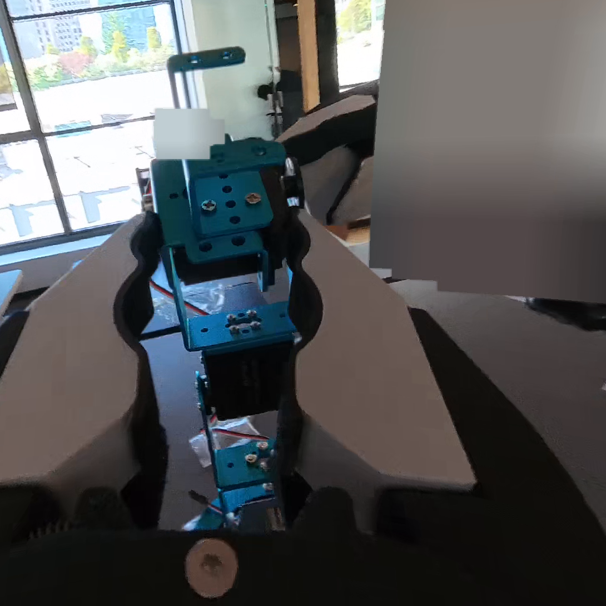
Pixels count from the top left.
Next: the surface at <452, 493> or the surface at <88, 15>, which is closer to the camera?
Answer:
The surface at <452, 493>
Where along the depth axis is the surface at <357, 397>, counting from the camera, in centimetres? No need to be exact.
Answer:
~8 cm
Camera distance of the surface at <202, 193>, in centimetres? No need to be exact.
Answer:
~13 cm
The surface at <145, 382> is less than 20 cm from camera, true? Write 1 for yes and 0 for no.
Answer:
1
